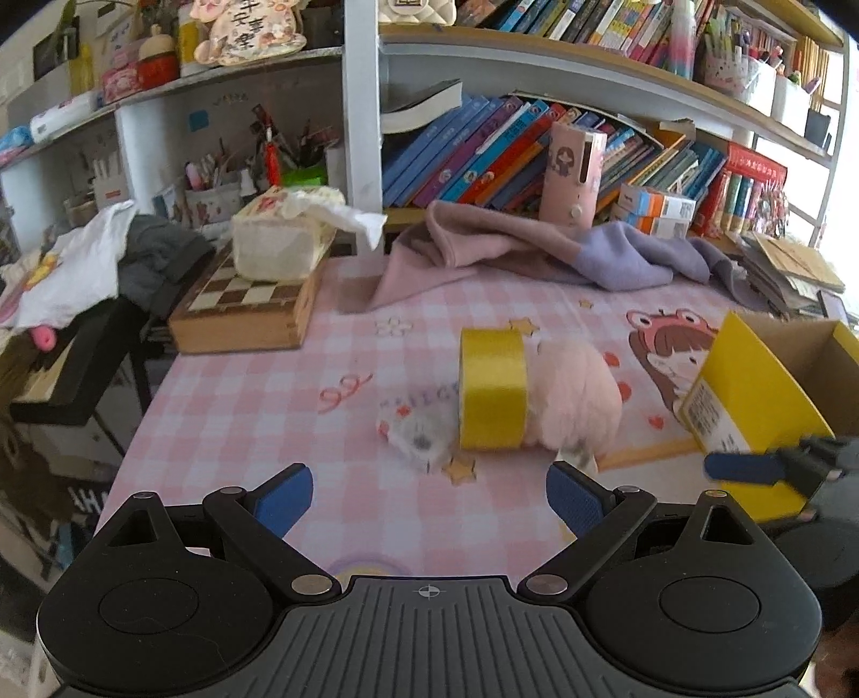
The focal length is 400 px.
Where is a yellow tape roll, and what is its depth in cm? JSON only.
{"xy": [491, 389], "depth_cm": 25.7}
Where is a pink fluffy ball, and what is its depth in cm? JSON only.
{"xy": [577, 393], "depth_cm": 25.5}
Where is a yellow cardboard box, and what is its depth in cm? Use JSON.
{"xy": [763, 398], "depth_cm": 22.6}
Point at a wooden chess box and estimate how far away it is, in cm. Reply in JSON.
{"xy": [242, 312], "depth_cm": 35.8}
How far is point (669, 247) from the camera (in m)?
0.512
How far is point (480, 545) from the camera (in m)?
0.244
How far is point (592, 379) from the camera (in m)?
0.260
